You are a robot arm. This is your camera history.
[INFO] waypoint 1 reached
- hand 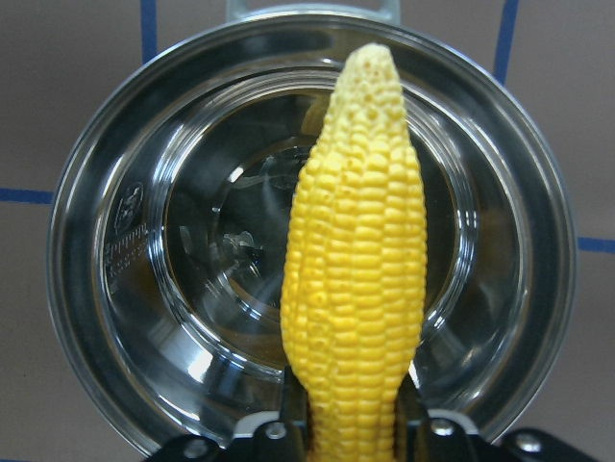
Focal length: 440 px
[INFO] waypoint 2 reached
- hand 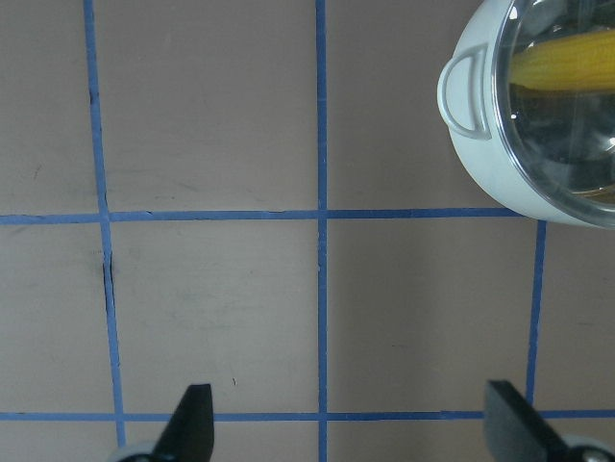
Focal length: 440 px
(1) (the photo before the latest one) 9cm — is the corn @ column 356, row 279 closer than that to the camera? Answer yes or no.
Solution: no
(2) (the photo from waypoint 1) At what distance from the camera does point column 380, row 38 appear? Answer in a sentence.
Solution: The photo places point column 380, row 38 at a depth of 17.3cm.
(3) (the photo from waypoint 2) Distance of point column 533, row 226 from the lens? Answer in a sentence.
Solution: Relative to the camera, point column 533, row 226 sits at a depth of 48.5cm.
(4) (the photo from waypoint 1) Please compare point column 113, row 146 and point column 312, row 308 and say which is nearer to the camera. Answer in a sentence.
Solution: Depth-wise, of point column 113, row 146 and point column 312, row 308, the nearer is point column 312, row 308.
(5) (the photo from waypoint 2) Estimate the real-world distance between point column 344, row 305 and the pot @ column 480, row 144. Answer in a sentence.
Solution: The direct distance between point column 344, row 305 and the pot @ column 480, row 144 works out to 22.7cm.
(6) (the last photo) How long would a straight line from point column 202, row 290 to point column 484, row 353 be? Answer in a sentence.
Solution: Measured point to point, point column 202, row 290 and point column 484, row 353 are 32.9cm apart.
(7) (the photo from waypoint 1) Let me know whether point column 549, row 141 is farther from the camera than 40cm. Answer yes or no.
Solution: no
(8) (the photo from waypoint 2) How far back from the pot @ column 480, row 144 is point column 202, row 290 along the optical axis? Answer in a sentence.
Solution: Relative to the pot @ column 480, row 144, point column 202, row 290 is further back by 12.3cm.
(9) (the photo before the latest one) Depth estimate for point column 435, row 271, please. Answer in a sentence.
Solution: Looking through the camera, point column 435, row 271 is about 28.3cm away.
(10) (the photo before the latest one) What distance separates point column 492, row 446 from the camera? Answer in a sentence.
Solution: The distance from the camera to point column 492, row 446 is 11.3cm.
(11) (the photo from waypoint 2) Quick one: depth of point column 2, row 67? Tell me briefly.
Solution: The scene depth at point column 2, row 67 is 46.7cm.
